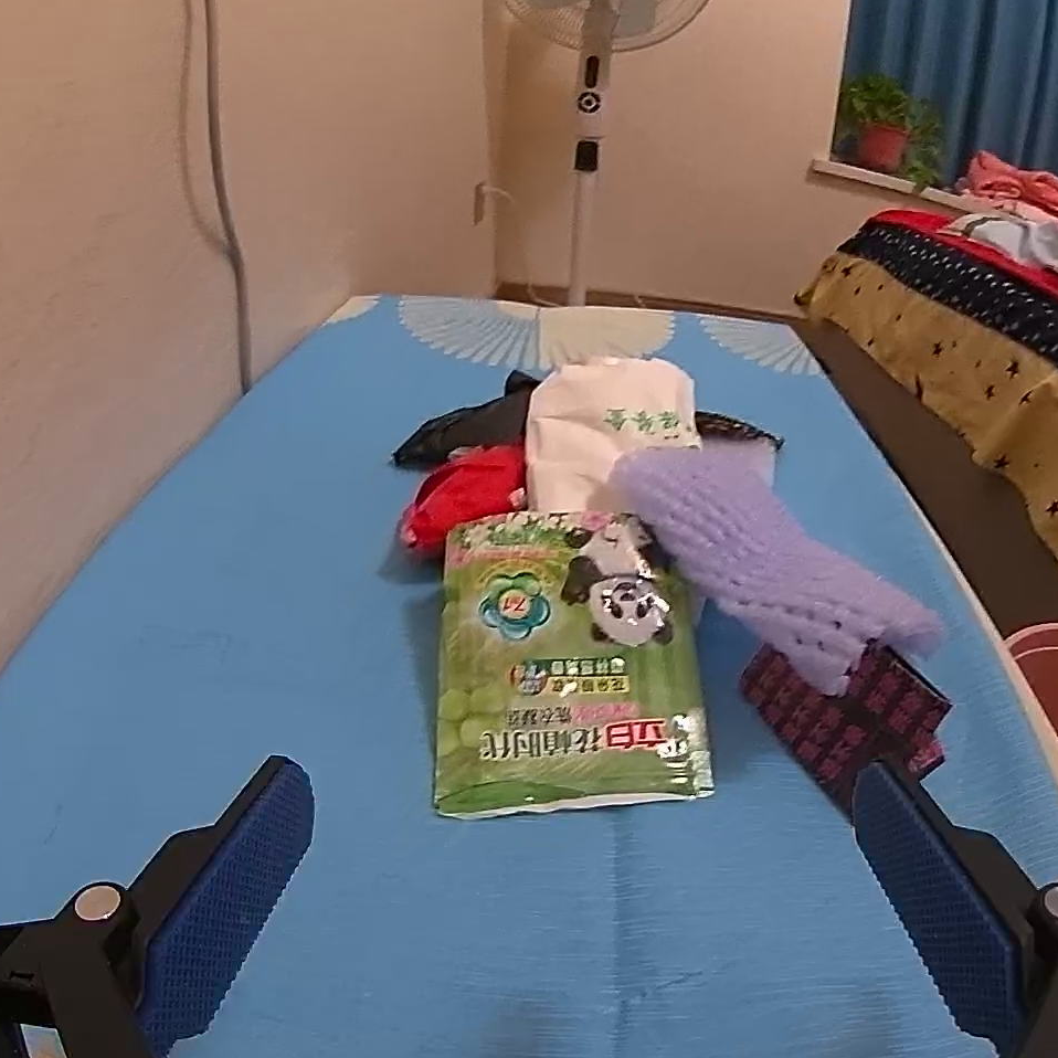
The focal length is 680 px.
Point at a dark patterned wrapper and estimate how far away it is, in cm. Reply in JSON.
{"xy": [846, 722], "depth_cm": 23.1}
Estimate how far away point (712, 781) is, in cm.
23.2
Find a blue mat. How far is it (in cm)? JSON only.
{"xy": [167, 689], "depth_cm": 23.7}
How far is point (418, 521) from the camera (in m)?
0.306
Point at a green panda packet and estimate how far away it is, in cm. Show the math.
Position in the image: (570, 689)
Edge pixels: (437, 670), (694, 648)
Span in pixels = sqrt((694 - 437)^2 + (670 - 648)^2) = 258 px
Physical span: about 9.8 cm
Distance = focal length * physical span / span in pixels = 680 * 9.8 / 258 = 25.8 cm
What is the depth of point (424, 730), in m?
0.242
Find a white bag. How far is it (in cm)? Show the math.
Position in the image: (609, 430)
Edge pixels: (526, 434), (698, 434)
Span in pixels = 698 - 526 = 172 px
Physical span: about 8.2 cm
Distance = focal length * physical span / span in pixels = 680 * 8.2 / 172 = 32.4 cm
